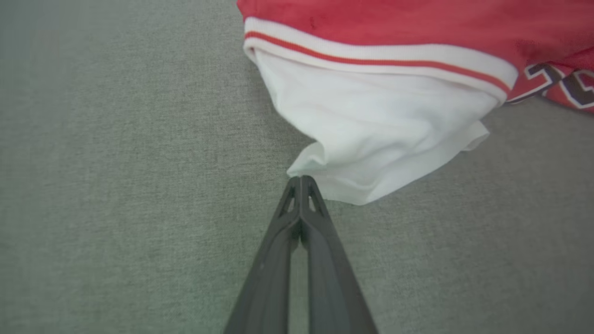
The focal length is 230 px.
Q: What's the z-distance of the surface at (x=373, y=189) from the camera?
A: 117 mm
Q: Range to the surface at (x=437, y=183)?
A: 123 mm
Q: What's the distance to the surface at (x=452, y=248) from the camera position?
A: 113 mm
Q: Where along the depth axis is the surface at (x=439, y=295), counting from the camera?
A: 107 mm
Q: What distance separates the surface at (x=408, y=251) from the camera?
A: 112 mm
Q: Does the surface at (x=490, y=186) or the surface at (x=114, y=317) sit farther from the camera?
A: The surface at (x=490, y=186)
